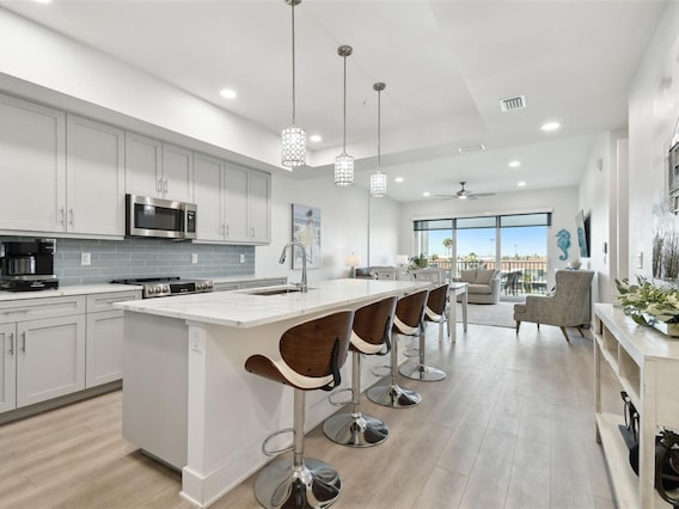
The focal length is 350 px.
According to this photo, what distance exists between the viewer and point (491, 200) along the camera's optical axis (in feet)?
30.8

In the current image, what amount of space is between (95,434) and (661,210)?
366cm

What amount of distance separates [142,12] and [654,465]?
3.56m

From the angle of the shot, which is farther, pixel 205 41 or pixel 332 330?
pixel 205 41

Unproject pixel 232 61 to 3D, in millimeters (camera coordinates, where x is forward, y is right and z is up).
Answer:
(2955, -910, 1634)

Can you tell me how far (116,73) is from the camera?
2.88m

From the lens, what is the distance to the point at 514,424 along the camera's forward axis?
244cm

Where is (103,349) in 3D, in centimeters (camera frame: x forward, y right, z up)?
(284, -195, -79)

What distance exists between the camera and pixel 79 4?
226 cm

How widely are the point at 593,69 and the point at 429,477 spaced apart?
3041 mm

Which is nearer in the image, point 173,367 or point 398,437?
point 173,367

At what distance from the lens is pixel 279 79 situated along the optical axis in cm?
325

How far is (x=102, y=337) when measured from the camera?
2.83 meters

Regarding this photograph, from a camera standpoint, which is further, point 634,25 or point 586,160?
point 586,160

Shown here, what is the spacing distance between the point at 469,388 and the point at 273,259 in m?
3.52

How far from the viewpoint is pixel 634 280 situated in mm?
2958

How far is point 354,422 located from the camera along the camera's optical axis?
227 cm

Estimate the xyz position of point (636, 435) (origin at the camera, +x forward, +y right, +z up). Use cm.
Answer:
(173, 140, -86)

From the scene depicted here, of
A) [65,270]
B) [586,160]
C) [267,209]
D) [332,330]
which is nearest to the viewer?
[332,330]

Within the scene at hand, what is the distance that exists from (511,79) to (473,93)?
0.31 metres

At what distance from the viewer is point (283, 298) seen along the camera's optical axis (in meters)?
2.28

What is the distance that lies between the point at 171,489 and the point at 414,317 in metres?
1.85

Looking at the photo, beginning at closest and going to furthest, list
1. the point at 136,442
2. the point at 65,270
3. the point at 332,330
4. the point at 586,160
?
the point at 332,330, the point at 136,442, the point at 65,270, the point at 586,160
